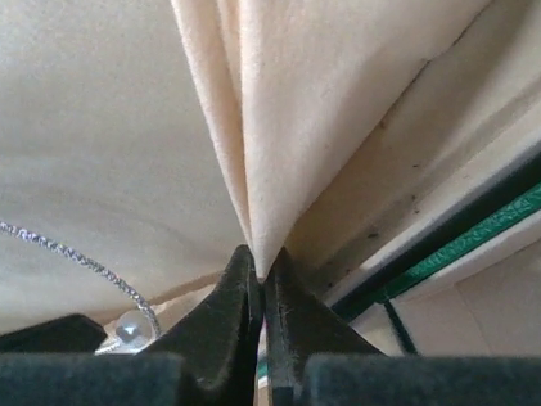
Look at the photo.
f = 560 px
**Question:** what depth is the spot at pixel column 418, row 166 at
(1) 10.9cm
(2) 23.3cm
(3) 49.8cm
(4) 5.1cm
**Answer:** 1

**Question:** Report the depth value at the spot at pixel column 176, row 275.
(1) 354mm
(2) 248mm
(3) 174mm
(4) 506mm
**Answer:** 3

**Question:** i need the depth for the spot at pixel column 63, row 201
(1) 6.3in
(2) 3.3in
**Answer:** 1

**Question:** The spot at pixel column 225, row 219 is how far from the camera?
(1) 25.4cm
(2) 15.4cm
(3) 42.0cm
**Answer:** 2

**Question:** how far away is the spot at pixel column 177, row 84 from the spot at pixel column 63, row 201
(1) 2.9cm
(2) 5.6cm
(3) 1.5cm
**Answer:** 2

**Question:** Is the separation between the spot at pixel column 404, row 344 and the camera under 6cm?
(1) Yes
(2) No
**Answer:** 2

